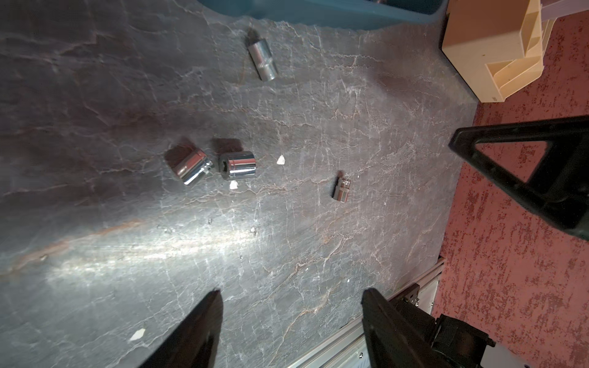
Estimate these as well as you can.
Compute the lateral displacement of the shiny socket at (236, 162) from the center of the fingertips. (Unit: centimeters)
3.9 left
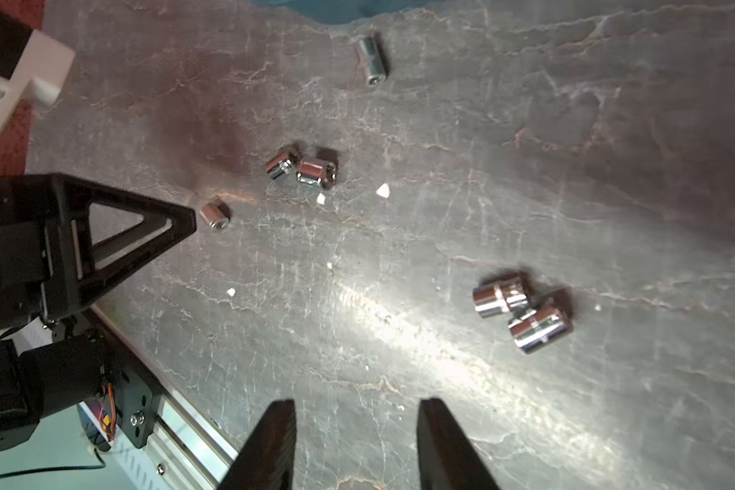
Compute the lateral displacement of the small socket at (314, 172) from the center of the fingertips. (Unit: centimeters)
2.5 left
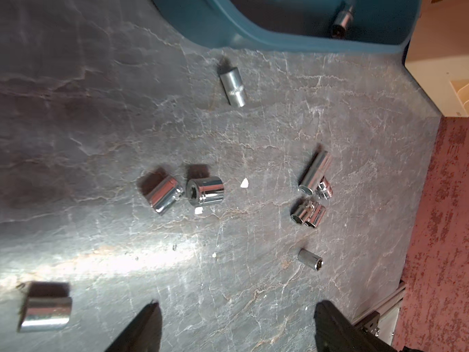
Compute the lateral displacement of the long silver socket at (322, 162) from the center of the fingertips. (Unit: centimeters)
9.3 right
